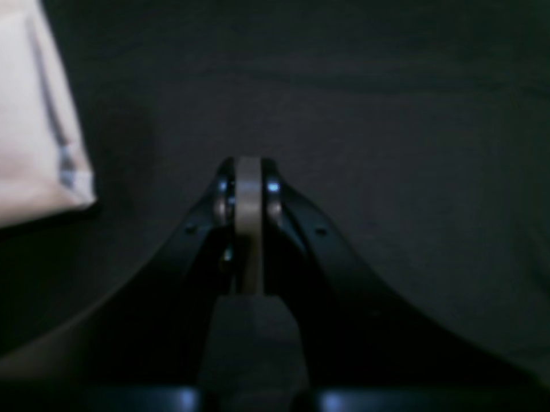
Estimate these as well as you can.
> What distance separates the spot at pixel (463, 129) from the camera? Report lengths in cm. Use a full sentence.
In camera coordinates, the spot at pixel (463, 129) has a depth of 26.2 centimeters.
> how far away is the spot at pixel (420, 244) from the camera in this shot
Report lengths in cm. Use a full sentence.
In camera coordinates, the spot at pixel (420, 244) has a depth of 25.4 centimeters.
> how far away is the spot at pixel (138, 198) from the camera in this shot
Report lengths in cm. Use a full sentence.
The estimated depth of the spot at pixel (138, 198) from the camera is 19.4 centimeters.
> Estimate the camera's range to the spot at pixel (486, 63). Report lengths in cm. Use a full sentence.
The distance from the camera to the spot at pixel (486, 63) is 26.6 centimeters.
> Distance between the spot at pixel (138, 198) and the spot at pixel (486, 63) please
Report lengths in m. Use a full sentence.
A straight line from the spot at pixel (138, 198) to the spot at pixel (486, 63) would be 0.290 meters long.
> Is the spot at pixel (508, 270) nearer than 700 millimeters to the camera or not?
Yes.
